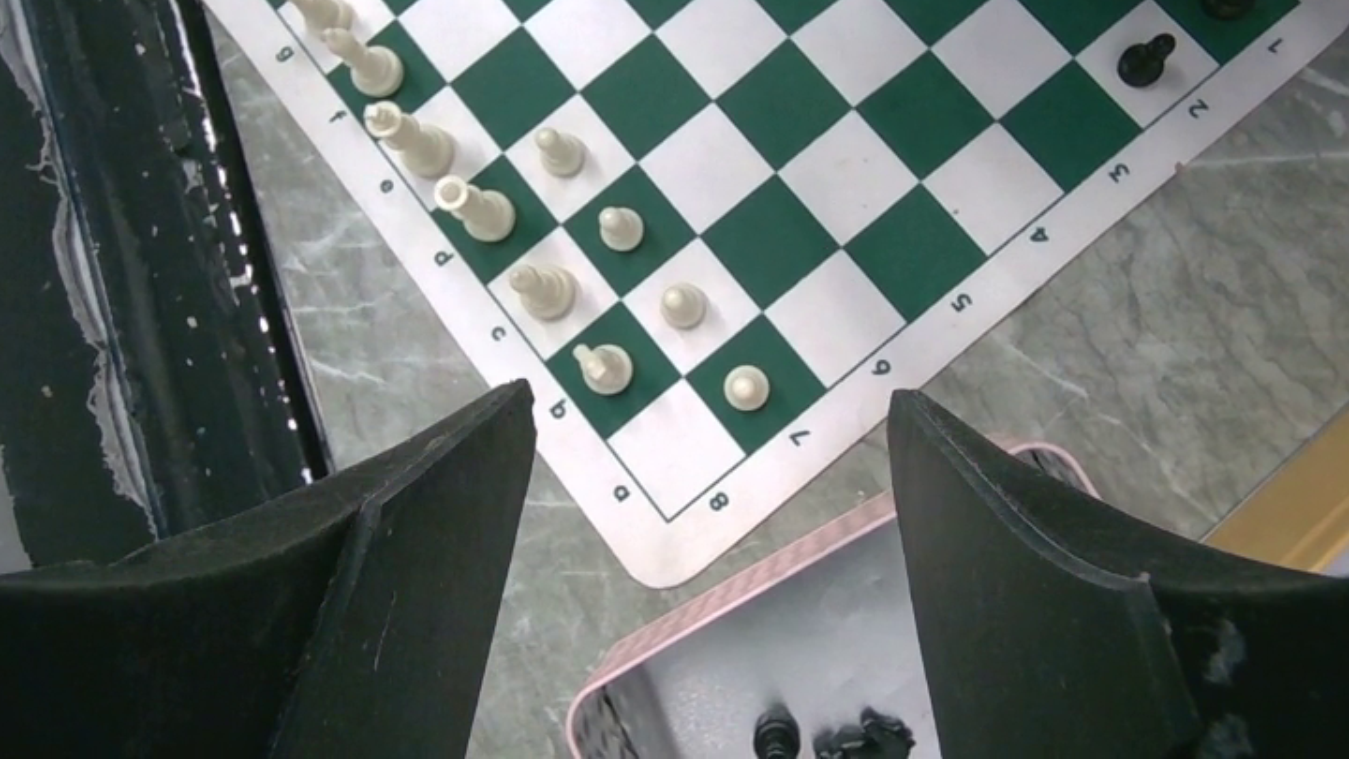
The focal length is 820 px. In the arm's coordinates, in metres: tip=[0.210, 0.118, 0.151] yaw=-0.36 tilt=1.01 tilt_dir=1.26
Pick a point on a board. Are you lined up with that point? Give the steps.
Board: at (819, 36)
Spot straight below the gripper: (758, 412)
Gap right in the image ≈ 0.023 m
Gap up in the image ≈ 0.139 m
Image right, in the arm's axes = (cos(yaw), sin(yaw)) = (cos(-0.36), sin(-0.36)) = (0.936, -0.352)
Image up, in the arm's axes = (-sin(yaw), cos(yaw)) = (0.352, 0.936)
Move = gap right × image right + gap up × image up = 0.023 × (0.936, -0.352) + 0.139 × (0.352, 0.936) = (0.070, 0.122) m
Target = tip + move = (0.210, 0.118) + (0.070, 0.122) = (0.280, 0.240) m
Distance to move = √(0.070² + 0.122²) = 0.141 m
Lined up (within 0.02 m)? 0.141 ≥ 0.02, so no
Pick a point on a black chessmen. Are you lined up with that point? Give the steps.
Black chessmen: at (1140, 66)
Spot straight below the gripper: (758, 412)
Gap right in the image ≈ 0.137 m
Gap up in the image ≈ 0.121 m
Image right, in the arm's axes = (cos(yaw), sin(yaw)) = (cos(-0.36), sin(-0.36)) = (0.936, -0.352)
Image up, in the arm's axes = (-sin(yaw), cos(yaw)) = (0.352, 0.936)
Move = gap right × image right + gap up × image up = 0.137 × (0.936, -0.352) + 0.121 × (0.352, 0.936) = (0.171, 0.065) m
Target = tip + move = (0.210, 0.118) + (0.171, 0.065) = (0.381, 0.183) m
Distance to move = √(0.171² + 0.065²) = 0.183 m
Lined up (within 0.02 m)? 0.183 ≥ 0.02, so no
